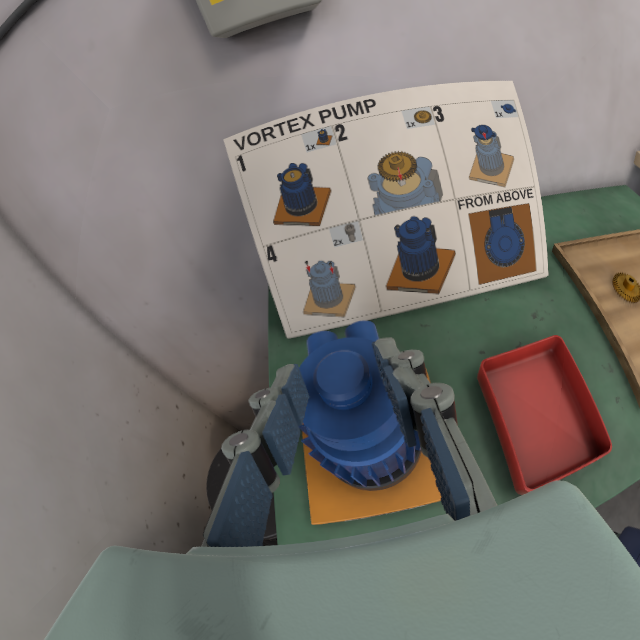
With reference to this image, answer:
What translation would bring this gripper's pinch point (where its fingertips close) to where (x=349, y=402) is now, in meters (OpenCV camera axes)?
(0.007, 0.014, 0.018)

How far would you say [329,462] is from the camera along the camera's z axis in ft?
0.779

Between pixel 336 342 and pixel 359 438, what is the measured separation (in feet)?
0.241

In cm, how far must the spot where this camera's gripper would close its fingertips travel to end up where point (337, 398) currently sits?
1.9

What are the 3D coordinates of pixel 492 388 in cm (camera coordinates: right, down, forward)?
(20.6, 8.2, 32.7)

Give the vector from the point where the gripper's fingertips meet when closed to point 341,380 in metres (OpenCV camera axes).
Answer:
(0.002, 0.001, 0.020)

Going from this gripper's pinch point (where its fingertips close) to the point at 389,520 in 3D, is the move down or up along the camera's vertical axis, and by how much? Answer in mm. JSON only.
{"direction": "down", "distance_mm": 177}

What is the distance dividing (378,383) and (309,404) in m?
0.048

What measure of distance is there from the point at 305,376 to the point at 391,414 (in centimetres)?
6.6

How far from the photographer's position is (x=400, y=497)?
0.904 ft

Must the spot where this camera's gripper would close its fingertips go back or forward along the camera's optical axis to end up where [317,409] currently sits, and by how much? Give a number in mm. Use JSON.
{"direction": "forward", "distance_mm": 32}

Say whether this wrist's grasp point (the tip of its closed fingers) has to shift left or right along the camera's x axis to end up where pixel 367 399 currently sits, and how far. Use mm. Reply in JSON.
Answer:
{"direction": "right", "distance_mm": 20}

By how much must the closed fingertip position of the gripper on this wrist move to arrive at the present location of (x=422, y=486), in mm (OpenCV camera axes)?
(94, 135, 110)

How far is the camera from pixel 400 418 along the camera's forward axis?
114 millimetres

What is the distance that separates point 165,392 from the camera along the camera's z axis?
2.821 feet

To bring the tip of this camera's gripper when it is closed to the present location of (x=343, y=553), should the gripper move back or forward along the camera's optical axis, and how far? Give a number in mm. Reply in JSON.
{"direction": "back", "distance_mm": 129}

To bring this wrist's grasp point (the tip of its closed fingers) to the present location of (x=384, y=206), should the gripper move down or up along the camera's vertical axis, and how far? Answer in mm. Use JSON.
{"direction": "up", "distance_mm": 183}

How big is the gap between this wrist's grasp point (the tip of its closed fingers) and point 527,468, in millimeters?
265

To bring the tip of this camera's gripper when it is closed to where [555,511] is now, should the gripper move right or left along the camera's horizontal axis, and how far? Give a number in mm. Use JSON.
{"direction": "right", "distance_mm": 22}

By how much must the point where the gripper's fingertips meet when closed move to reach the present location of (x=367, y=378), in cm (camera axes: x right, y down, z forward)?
(1.8, 0.0, 1.9)
